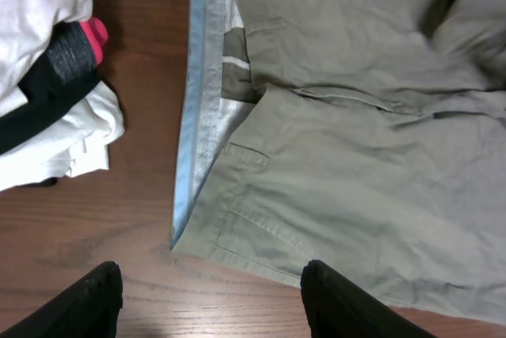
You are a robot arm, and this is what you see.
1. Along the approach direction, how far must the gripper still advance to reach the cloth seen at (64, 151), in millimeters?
199 millimeters
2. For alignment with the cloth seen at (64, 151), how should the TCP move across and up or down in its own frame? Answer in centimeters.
Left by 14.4 centimeters, then down by 4.2 centimeters
